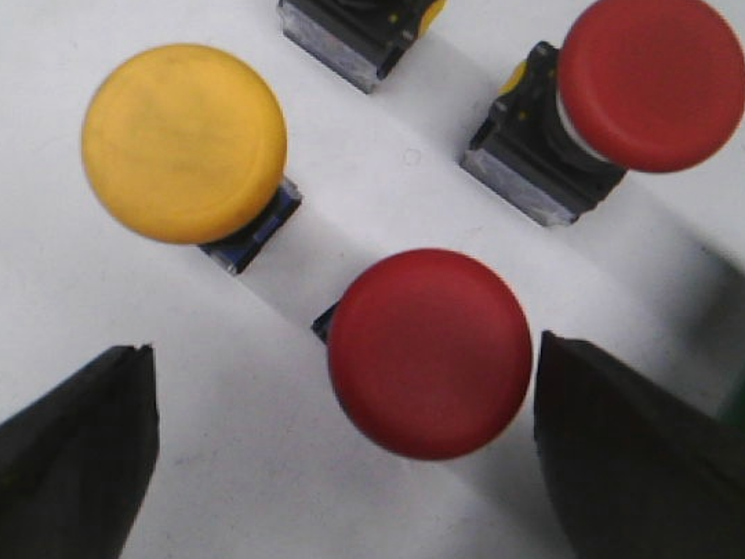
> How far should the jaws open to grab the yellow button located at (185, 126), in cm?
Something like 3.7 cm.
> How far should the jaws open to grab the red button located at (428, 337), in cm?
Something like 3.8 cm.
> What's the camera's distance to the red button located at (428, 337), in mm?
Approximately 124 mm.
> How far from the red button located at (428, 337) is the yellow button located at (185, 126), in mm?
It comes to 59 mm.
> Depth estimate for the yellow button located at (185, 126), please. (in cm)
12.6 cm from the camera.
